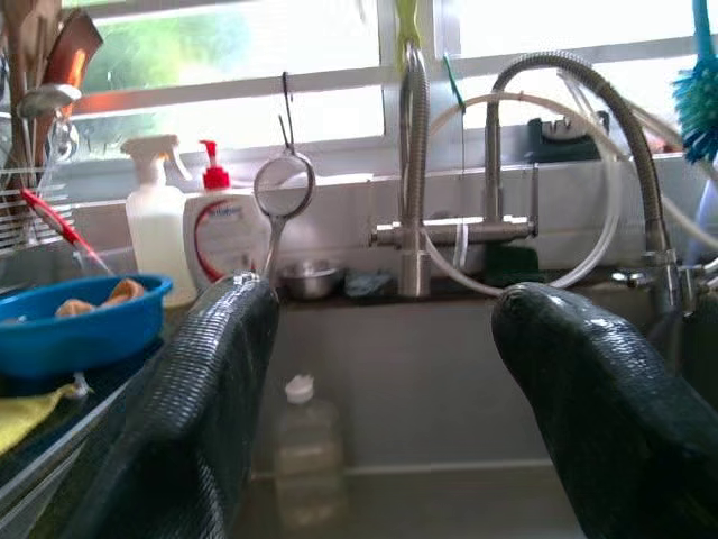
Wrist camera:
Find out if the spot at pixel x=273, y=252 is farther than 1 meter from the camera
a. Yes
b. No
b. No
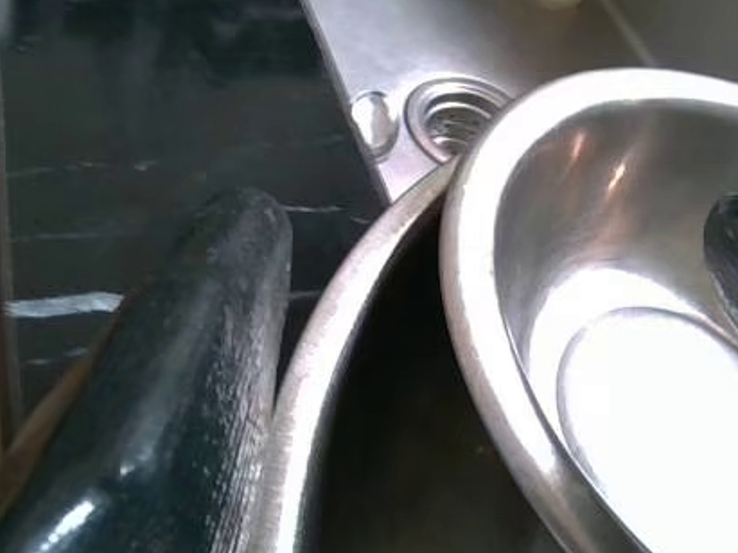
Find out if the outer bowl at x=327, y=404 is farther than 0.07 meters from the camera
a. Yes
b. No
a. Yes
